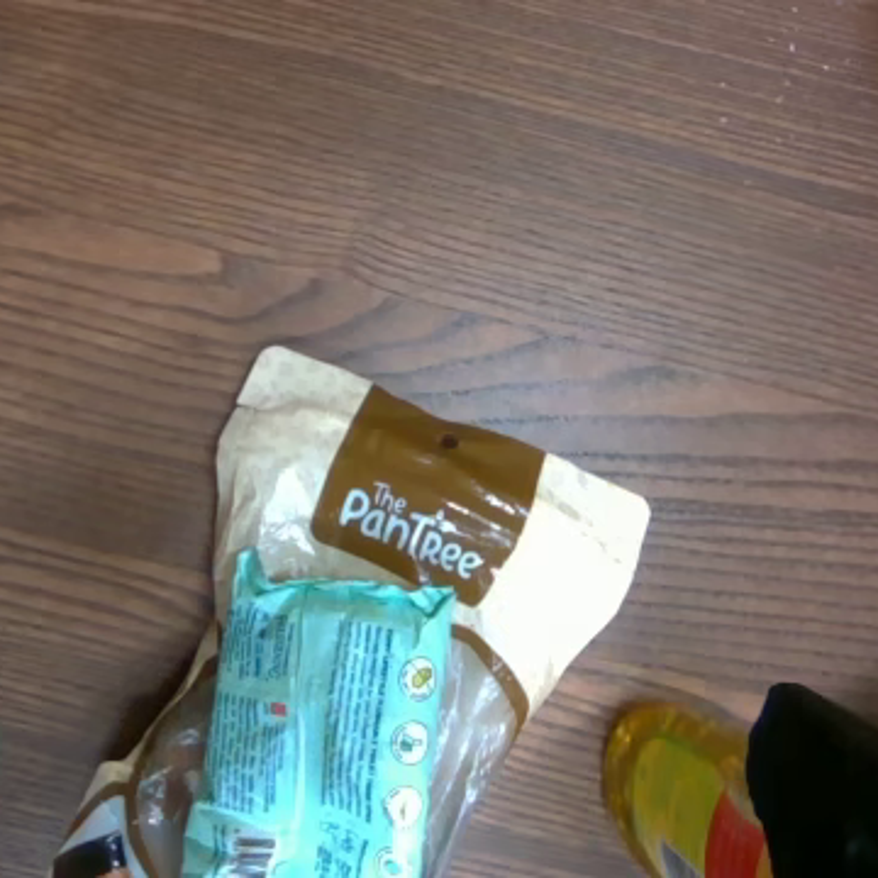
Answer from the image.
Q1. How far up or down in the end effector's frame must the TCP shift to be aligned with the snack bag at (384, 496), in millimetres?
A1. down by 64 mm

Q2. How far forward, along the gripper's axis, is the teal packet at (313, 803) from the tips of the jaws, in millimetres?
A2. 100 mm

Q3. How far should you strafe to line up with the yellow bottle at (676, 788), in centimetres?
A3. right by 10.3 cm

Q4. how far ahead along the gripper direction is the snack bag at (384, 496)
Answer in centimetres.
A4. 16.4 cm

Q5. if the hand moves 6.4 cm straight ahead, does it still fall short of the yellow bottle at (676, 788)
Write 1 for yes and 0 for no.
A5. 1

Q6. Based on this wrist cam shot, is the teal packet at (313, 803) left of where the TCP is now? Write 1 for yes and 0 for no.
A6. 1

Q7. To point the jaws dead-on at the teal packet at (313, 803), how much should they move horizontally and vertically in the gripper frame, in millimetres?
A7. left by 13 mm, down by 137 mm

